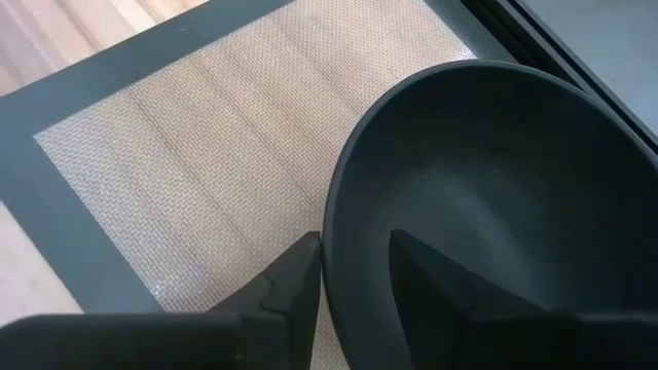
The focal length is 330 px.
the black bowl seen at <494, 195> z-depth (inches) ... 6.0
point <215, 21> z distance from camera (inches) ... 7.7
